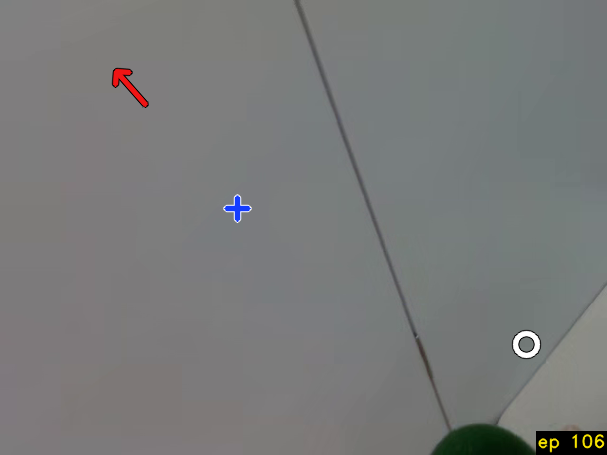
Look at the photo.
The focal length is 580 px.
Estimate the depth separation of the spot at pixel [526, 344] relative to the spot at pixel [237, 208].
22.8 cm
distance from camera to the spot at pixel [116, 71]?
28.3 cm
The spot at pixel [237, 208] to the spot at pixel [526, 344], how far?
36.6 cm
